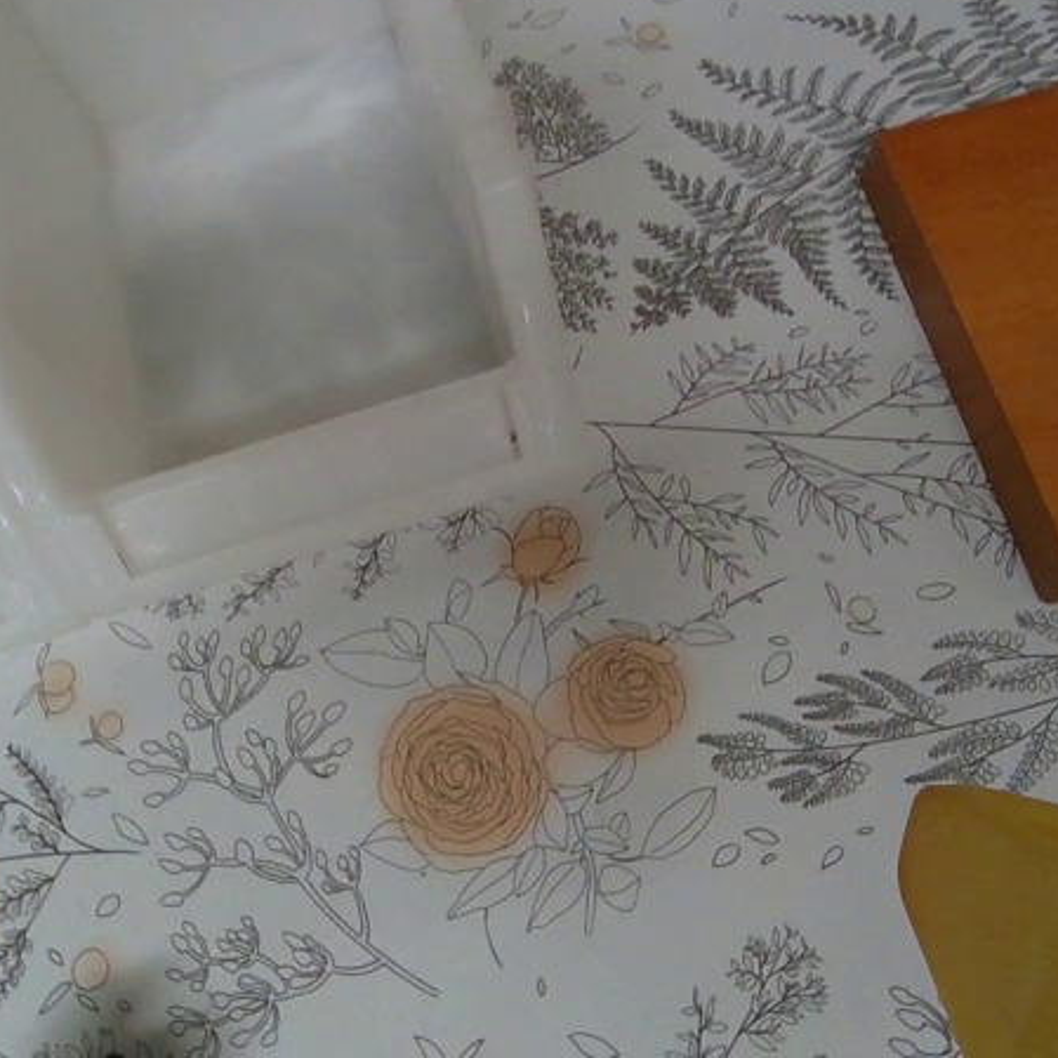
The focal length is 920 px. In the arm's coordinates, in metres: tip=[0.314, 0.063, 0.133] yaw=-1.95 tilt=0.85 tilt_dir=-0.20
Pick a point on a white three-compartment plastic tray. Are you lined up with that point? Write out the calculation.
White three-compartment plastic tray: at (180, 192)
Spot straight below the gripper: (553, 857)
Error right in the image ≈ -0.100 m
Error up in the image ≈ 0.191 m
Image right, in the arm's axes = (cos(yaw), sin(yaw)) = (cos(-1.95), sin(-1.95)) = (-0.370, -0.929)
Image up, in the arm's axes = (-sin(yaw), cos(yaw)) = (0.929, -0.370)
Move = error right × image right + error up × image up = -0.100 × (-0.370, -0.929) + 0.191 × (0.929, -0.370) = (0.214, 0.022) m
Goal = tip + move = (0.314, 0.063) + (0.214, 0.022) = (0.528, 0.085) m
Length of the move = √(0.214² + 0.022²) = 0.215 m
Lined up (within 0.02 m)? 0.215 ≥ 0.02, so no
